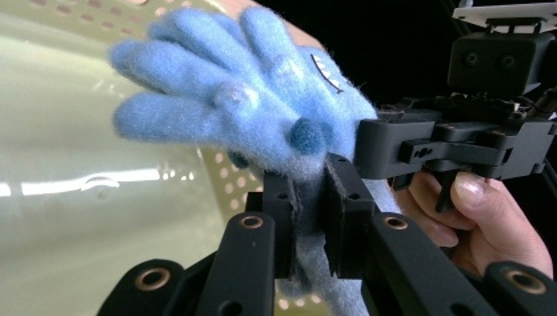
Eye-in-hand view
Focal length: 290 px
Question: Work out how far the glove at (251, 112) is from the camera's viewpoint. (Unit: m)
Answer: 0.085 m

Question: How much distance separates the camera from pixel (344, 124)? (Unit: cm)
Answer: 10.3 cm

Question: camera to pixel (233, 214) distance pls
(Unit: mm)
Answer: 258 mm

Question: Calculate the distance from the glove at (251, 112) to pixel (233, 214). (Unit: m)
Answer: 0.187 m

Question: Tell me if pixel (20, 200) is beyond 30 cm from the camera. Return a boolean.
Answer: False

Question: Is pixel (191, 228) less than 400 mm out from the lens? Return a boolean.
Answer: True

